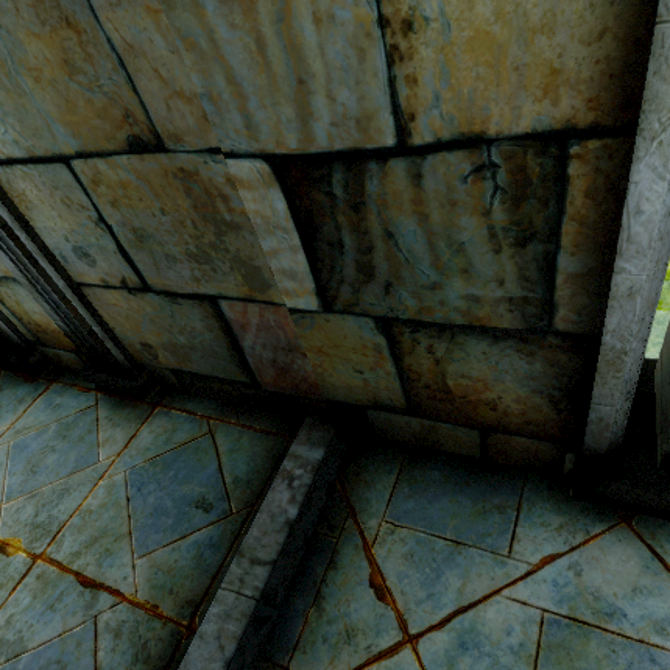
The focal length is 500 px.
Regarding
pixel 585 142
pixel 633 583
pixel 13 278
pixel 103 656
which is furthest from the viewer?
pixel 13 278

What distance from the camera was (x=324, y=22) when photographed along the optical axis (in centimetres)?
118

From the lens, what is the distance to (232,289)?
207 centimetres

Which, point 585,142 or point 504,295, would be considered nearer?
point 585,142

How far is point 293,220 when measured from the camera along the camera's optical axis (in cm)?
166

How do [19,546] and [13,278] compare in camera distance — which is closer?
[19,546]

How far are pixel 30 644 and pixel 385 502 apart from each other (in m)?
1.62

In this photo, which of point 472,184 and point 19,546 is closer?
point 472,184

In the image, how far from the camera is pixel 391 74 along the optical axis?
1198 mm

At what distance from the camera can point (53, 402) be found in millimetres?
3277

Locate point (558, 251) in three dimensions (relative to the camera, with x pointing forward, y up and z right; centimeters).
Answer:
(135, 23, 62)

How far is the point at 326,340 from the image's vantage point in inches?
81.2

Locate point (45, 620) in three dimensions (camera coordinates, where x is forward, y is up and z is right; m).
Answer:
(2.21, -1.25, -1.26)

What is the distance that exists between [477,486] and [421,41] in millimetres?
1720

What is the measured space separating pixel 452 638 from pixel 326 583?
528 millimetres

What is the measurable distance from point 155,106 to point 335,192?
62cm

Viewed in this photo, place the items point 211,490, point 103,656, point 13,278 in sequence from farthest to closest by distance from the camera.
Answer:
point 13,278 > point 211,490 > point 103,656

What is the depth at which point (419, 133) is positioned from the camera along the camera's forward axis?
1.27m

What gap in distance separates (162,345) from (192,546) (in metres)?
1.02

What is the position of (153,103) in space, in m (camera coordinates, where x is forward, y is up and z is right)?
(1.56, 0.70, -0.55)

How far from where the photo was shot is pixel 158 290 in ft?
7.56

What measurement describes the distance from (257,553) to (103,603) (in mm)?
778

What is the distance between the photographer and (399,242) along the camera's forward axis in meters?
1.55
